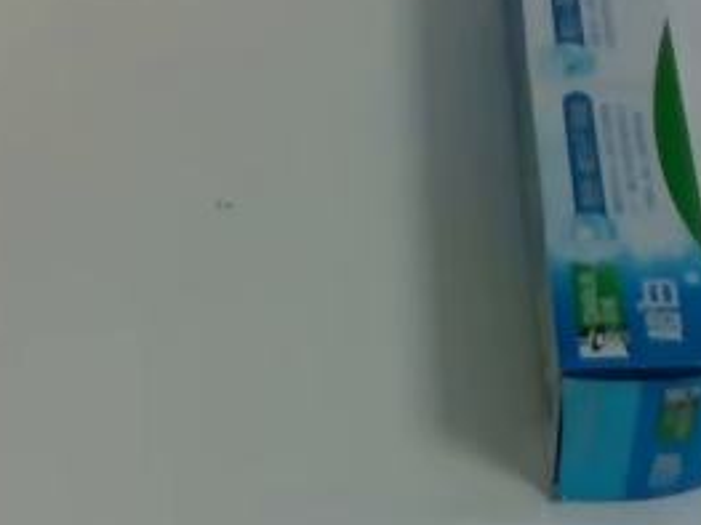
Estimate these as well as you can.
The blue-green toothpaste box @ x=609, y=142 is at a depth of 438 millimeters.
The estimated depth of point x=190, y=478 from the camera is 437 millimeters.
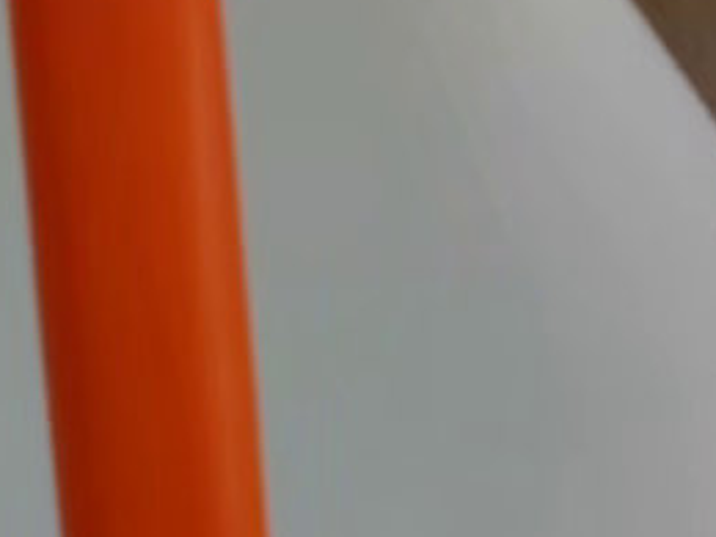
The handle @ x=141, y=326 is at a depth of 103 millimeters.
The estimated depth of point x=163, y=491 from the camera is 103 millimeters.
